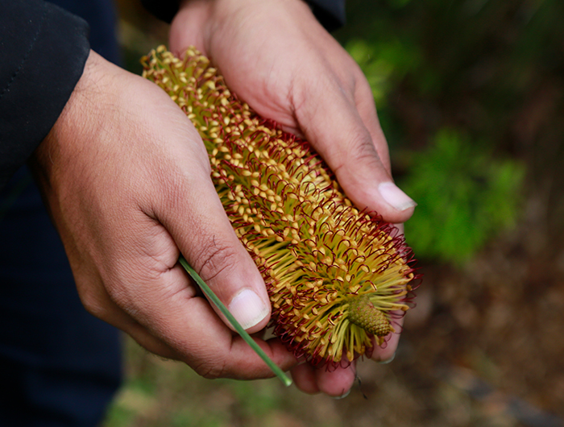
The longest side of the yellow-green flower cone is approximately 16.2cm.
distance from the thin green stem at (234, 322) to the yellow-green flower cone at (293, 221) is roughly 5.4cm
